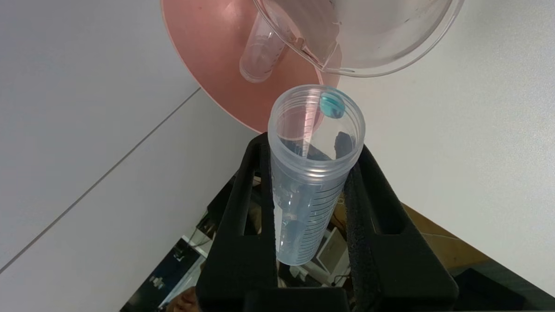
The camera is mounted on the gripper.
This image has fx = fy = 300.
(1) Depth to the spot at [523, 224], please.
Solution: The camera is 0.277 m from the spot at [523, 224].
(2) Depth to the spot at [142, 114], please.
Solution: The camera is 0.373 m from the spot at [142, 114].
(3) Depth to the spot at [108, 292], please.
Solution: The camera is 0.562 m from the spot at [108, 292].
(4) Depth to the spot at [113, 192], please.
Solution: The camera is 0.408 m from the spot at [113, 192].
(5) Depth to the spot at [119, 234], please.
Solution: The camera is 0.480 m from the spot at [119, 234].
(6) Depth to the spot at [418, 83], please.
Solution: The camera is 0.235 m from the spot at [418, 83].
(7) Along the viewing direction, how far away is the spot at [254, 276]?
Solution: 0.069 m from the camera.
